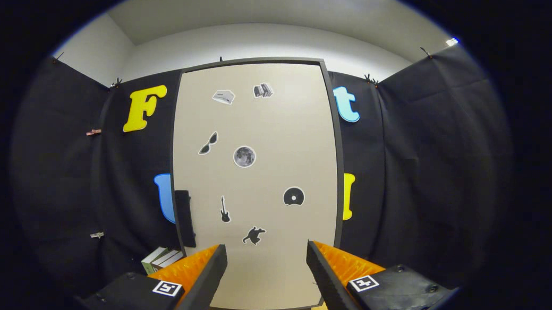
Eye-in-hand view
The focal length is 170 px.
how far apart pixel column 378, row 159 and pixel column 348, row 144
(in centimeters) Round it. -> 22 cm
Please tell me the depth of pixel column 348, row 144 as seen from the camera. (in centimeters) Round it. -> 84 cm
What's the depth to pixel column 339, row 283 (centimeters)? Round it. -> 7 cm
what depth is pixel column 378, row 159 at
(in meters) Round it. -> 0.86 m
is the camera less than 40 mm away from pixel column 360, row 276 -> no
